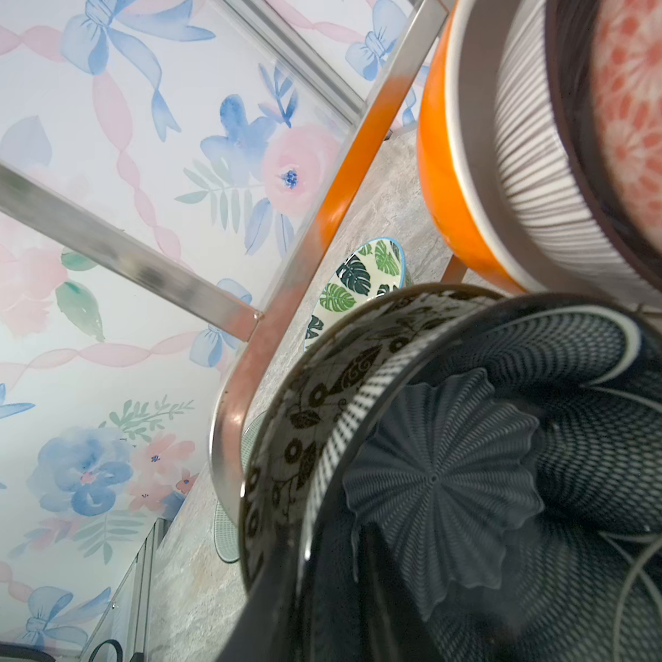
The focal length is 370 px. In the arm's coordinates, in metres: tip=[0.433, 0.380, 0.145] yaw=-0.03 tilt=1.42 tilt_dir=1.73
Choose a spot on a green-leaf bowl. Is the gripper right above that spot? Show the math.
Green-leaf bowl: at (360, 276)
Spot straight below the gripper: (448, 587)
Error right in the image ≈ -0.048 m
Error up in the image ≈ 0.256 m
Image right, in the arm's axes = (cos(yaw), sin(yaw)) = (cos(-0.03), sin(-0.03)) = (1.000, -0.030)
Image up, in the arm's axes = (-sin(yaw), cos(yaw)) = (0.030, 1.000)
Move = error right * image right + error up * image up = -0.048 * (1.000, -0.030) + 0.256 * (0.030, 1.000) = (-0.040, 0.257) m
New position = tip + move = (0.433, 0.380) + (-0.040, 0.257) = (0.393, 0.637) m
Length of the move = sqrt((-0.040)^2 + 0.257^2) = 0.260 m
Lined up (within 0.02 m)? 0.260 >= 0.02, so no
